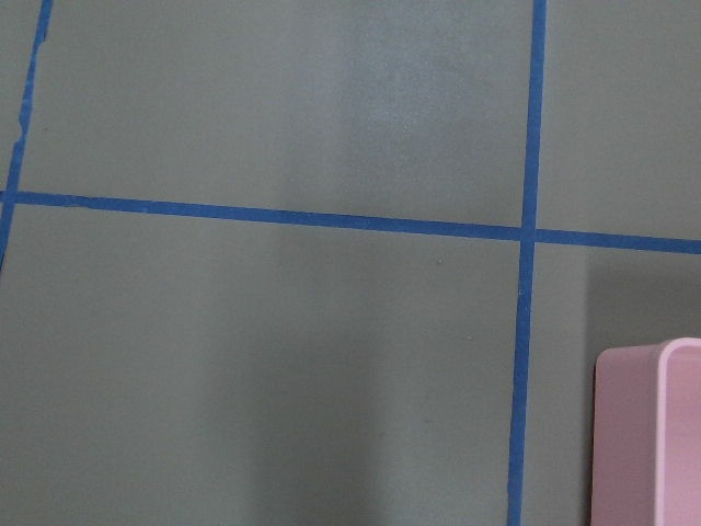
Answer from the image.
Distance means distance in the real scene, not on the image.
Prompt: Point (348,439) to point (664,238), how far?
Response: 10.5 in

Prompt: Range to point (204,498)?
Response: 14.2 in

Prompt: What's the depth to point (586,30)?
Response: 15.2 in

